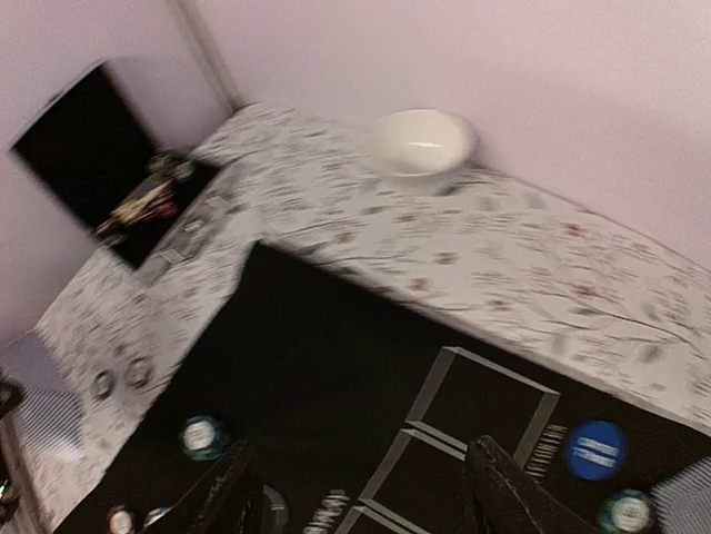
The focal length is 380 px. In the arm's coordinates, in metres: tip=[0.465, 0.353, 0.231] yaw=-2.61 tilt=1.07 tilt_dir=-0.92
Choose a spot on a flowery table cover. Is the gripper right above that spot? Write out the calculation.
Flowery table cover: at (504, 260)
Where the gripper would land: (423, 484)
Error right in the image ~ 0.102 m
Error up in the image ~ 0.199 m
Image right, in the arm's axes = (cos(yaw), sin(yaw)) = (cos(-2.61), sin(-2.61)) = (-0.862, -0.507)
Image up, in the arm's axes = (-sin(yaw), cos(yaw)) = (0.507, -0.862)
Move = error right * image right + error up * image up = 0.102 * (-0.862, -0.507) + 0.199 * (0.507, -0.862) = (0.013, -0.223) m
New position = tip + move = (0.465, 0.353) + (0.013, -0.223) = (0.478, 0.130) m
Distance to move = sqrt(0.013**2 + (-0.223)**2) = 0.223 m
Lined up (within 0.02 m)? 0.223 >= 0.02, so no
